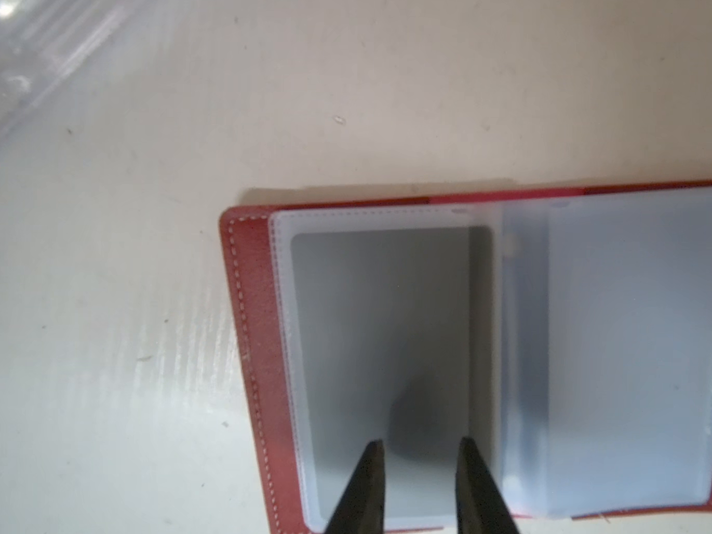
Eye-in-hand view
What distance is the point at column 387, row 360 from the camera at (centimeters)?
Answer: 10.1 cm
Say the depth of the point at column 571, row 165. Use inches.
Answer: 3.7 in
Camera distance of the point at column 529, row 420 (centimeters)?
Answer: 10.0 cm
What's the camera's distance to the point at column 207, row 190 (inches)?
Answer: 4.2 in
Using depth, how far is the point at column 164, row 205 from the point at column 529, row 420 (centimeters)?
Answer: 12.2 cm
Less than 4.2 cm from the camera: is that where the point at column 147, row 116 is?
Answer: no
